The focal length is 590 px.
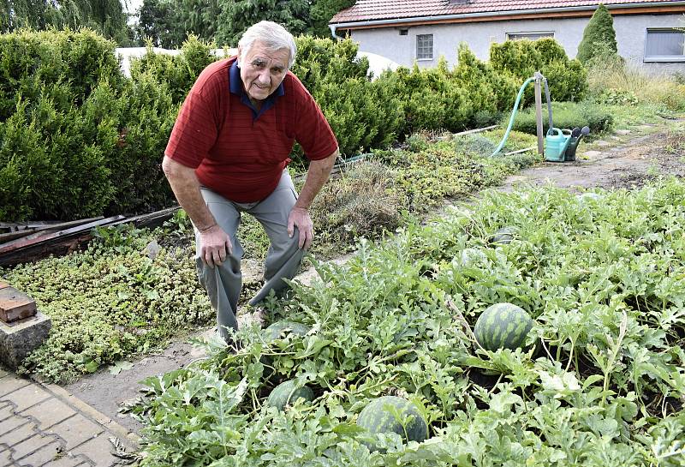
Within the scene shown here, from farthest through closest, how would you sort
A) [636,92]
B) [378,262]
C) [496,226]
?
[636,92] > [496,226] > [378,262]

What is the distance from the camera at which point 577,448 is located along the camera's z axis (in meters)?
2.10

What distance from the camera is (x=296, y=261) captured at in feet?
12.2

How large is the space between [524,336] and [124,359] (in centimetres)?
250

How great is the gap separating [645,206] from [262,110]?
117 inches

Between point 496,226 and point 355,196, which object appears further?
point 355,196

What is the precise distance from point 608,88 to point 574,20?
475 centimetres

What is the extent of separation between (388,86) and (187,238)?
4.79 metres

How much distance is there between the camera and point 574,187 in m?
7.25

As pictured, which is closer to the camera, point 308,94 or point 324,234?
point 308,94

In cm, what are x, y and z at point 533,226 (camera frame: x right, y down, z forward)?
(134, -5, 410)

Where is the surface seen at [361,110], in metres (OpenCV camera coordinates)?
(0.27, -1.72, 8.23)

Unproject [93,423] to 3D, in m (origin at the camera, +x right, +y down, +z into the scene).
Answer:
(-1.32, 1.01, 3.11)

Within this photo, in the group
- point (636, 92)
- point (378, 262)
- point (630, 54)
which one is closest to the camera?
point (378, 262)

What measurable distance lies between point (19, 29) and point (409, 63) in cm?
1834

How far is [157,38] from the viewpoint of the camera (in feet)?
123

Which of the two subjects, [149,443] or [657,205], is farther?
[657,205]

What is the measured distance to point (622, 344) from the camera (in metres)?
2.70

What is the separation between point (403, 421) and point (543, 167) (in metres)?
7.24

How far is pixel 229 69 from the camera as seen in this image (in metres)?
3.28

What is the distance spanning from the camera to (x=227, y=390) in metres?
2.53

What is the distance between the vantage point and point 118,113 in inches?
227

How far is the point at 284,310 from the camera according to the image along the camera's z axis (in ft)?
11.6
